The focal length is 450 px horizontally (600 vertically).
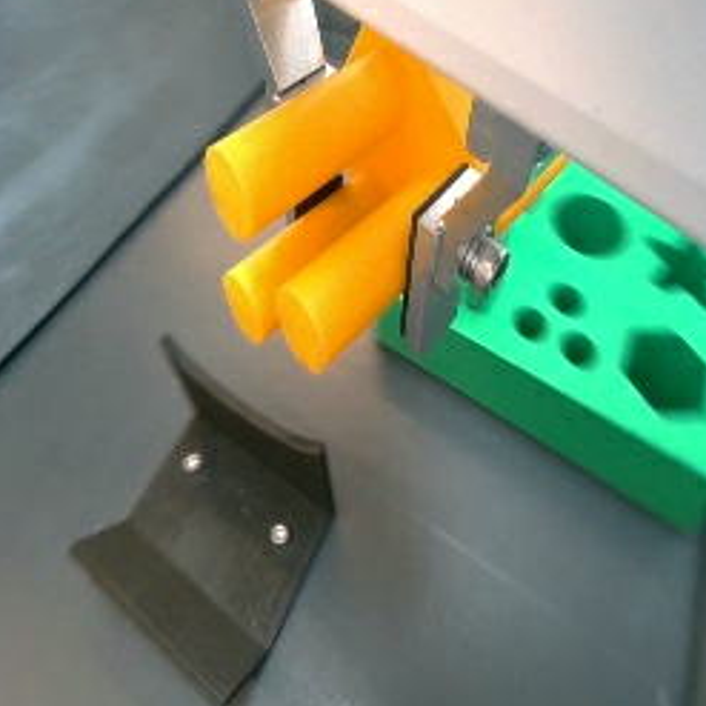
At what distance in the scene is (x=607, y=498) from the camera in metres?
0.294

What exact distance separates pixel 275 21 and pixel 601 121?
0.099 m

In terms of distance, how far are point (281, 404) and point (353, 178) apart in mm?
215

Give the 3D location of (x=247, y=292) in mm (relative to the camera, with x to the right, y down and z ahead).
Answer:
(-30, -13, 128)

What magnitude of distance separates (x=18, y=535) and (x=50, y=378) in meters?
0.099

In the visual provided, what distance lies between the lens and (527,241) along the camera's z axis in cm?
33.2

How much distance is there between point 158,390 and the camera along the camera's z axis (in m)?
0.349

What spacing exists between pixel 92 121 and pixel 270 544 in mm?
350

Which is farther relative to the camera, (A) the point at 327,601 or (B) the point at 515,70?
(A) the point at 327,601

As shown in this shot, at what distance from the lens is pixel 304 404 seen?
0.337 meters

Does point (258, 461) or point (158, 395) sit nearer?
point (258, 461)

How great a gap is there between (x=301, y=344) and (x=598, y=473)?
0.258m

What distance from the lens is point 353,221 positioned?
0.454 feet

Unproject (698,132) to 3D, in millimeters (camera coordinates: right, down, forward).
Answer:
(43, -21, 56)

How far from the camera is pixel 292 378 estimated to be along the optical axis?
34.8cm

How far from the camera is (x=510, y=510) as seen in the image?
29.4cm

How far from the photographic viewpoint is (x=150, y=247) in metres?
0.421

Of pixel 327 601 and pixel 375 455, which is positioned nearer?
pixel 327 601

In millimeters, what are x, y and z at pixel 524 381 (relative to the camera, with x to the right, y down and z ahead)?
(111, 14, 289)

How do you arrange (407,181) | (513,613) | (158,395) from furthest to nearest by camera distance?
(158,395)
(513,613)
(407,181)

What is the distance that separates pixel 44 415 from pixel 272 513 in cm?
20.0

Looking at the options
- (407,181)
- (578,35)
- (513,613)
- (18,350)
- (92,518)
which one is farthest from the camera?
(18,350)

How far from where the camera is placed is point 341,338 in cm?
11.6
